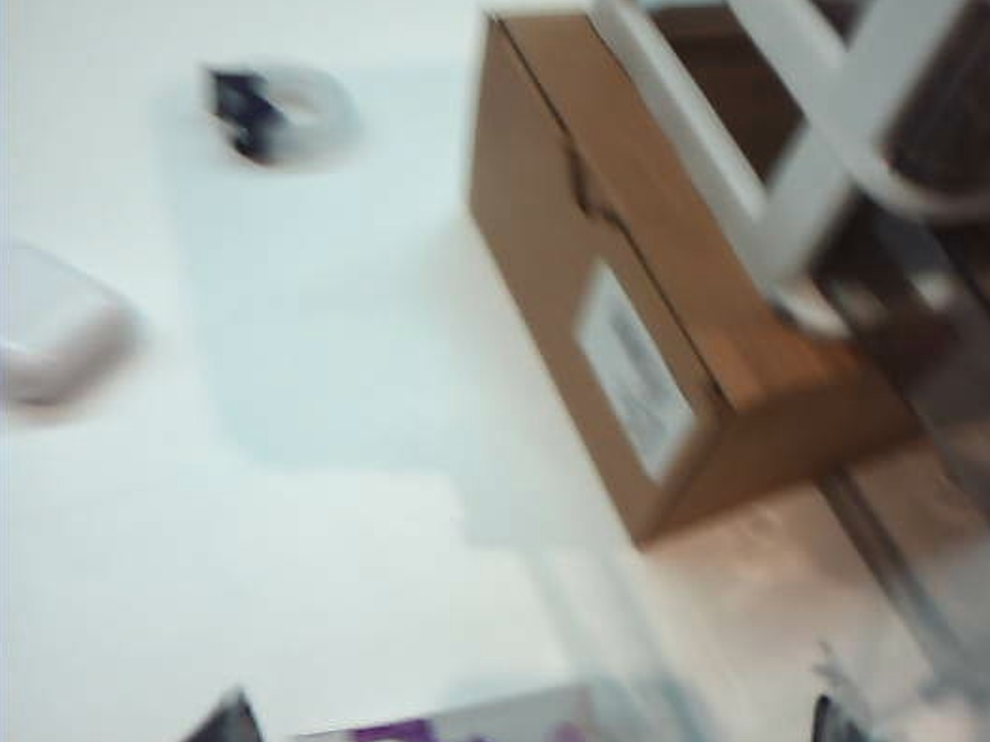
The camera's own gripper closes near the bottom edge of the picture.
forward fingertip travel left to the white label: 0.15m
